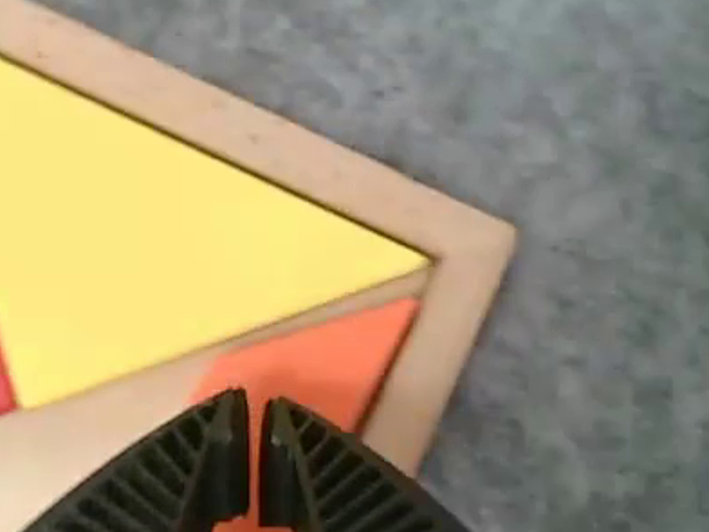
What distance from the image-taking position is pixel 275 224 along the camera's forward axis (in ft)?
0.461

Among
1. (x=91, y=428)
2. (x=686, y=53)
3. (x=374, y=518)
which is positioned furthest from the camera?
(x=686, y=53)

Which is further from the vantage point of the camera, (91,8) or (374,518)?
(91,8)

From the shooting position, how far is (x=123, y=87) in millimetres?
139

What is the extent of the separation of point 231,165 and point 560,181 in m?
0.060

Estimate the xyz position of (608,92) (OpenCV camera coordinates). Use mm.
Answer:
(46, -32, 156)

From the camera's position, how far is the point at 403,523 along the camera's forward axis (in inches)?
3.88

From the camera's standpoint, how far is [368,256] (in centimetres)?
14.2

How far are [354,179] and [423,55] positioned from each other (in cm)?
2.9

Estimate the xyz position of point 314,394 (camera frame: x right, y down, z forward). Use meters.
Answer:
(-0.007, 0.022, 0.139)

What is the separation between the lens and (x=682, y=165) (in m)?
0.156

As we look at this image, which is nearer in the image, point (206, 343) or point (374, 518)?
point (374, 518)

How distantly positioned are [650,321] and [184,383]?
83 mm

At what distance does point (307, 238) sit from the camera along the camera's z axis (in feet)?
0.461

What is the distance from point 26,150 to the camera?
137 millimetres

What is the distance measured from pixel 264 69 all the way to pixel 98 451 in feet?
0.242

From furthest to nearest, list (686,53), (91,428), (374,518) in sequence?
(686,53)
(91,428)
(374,518)

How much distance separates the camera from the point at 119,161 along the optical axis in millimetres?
139

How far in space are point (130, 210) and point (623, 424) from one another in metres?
0.094

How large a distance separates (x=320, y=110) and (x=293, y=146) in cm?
1.2

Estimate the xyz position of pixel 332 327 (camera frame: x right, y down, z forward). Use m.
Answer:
(-0.004, 0.011, 0.141)

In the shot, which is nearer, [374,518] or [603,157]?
[374,518]

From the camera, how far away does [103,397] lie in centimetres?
13.6
